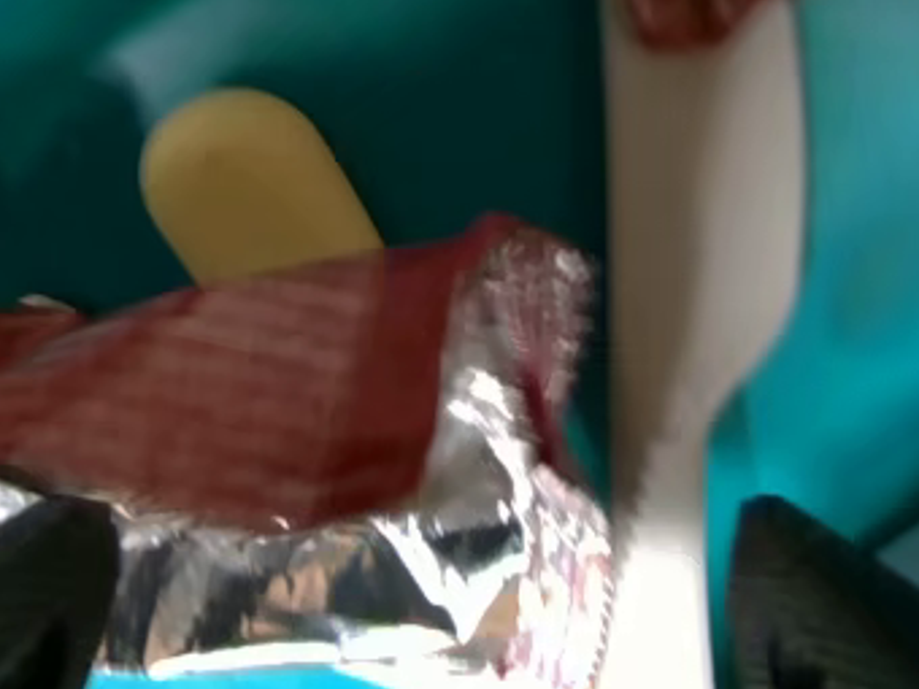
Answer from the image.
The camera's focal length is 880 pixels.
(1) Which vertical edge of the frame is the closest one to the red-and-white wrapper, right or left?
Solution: left
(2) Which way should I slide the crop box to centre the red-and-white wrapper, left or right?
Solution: left
